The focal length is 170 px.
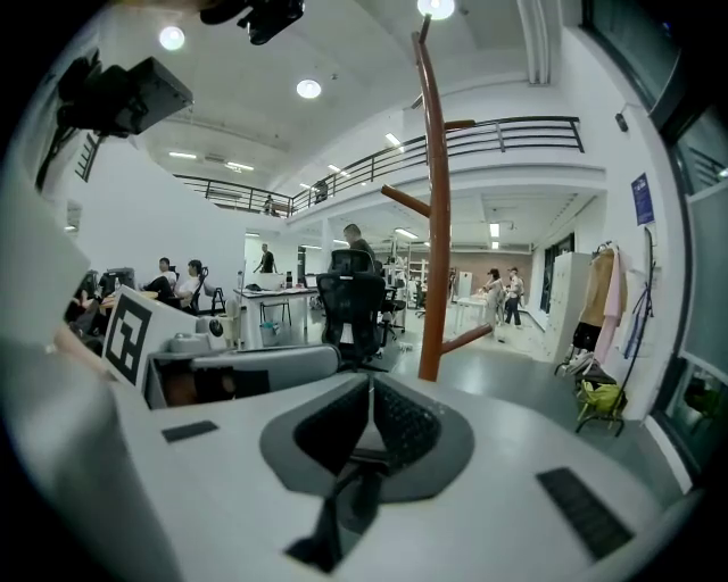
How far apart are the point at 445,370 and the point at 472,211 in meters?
3.274

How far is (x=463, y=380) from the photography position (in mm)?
1710

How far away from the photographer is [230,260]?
338.8cm

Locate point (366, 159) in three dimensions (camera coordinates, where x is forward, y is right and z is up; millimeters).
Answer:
(3345, -4, 2898)

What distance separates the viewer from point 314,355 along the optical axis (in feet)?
0.394

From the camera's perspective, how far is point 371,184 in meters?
3.199

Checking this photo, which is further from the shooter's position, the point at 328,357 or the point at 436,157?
the point at 436,157

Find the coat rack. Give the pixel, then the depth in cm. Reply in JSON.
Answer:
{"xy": [432, 226], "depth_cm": 24.8}

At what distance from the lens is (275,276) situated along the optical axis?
2050mm

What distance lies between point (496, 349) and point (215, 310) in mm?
5453

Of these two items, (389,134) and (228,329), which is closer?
(228,329)

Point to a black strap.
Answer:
[325, 539]

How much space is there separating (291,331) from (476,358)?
9.798ft

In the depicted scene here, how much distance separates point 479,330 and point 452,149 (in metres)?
3.468

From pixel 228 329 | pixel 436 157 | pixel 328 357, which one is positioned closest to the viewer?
pixel 328 357

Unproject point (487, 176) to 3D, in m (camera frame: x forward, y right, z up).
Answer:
(1.935, 1.749, 1.623)

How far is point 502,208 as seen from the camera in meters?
2.881

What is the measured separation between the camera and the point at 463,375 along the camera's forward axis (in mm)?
1801

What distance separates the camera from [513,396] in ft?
4.375
